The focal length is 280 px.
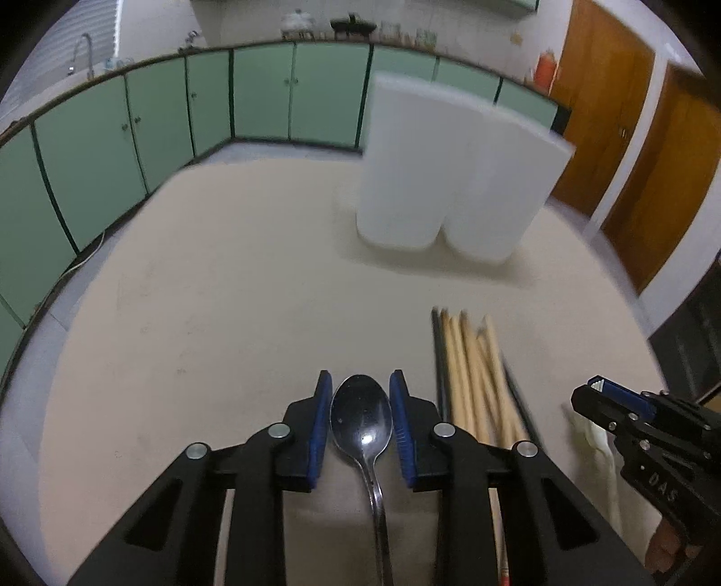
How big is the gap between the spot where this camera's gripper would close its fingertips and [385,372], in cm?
2.0

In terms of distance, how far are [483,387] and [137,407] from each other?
19.4 cm

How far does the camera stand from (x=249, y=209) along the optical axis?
221 millimetres

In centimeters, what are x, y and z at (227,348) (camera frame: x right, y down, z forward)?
(-7.3, 2.3, 13.9)

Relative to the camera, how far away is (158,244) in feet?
0.60

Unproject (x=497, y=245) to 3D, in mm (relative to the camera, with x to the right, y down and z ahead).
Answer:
(116, -52, 208)

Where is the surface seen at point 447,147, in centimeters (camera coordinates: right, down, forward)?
(5.4, -9.8, 14.3)

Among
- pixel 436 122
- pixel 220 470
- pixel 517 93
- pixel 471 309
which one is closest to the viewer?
pixel 220 470

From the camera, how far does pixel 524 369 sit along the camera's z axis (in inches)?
6.14

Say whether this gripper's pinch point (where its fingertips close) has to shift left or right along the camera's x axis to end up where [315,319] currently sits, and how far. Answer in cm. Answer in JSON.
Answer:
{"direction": "left", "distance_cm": 2.6}

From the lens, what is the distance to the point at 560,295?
0.686ft

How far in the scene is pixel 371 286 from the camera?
18.2 centimetres

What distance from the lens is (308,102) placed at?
52.48 inches

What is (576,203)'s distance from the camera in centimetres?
178.2

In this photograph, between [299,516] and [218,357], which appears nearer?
[299,516]

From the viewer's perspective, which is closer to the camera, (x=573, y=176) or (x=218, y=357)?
(x=218, y=357)

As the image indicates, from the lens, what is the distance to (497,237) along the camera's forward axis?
20.2 cm

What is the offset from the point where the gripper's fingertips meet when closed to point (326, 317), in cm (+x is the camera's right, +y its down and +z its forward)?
(-2.0, -2.9, 3.1)

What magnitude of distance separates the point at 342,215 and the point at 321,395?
6.72 inches

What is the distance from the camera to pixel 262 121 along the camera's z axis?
1.47 m

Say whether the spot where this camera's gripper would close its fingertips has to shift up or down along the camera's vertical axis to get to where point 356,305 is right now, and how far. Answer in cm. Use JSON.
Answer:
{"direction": "up", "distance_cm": 3.6}

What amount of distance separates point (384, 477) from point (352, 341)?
0.07 metres

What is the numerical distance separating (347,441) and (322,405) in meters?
0.03

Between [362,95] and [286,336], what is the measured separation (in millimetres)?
1655

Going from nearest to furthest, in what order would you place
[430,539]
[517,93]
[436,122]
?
[430,539] → [436,122] → [517,93]

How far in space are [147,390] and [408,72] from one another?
1.68 metres

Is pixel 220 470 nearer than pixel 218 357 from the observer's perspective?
Yes
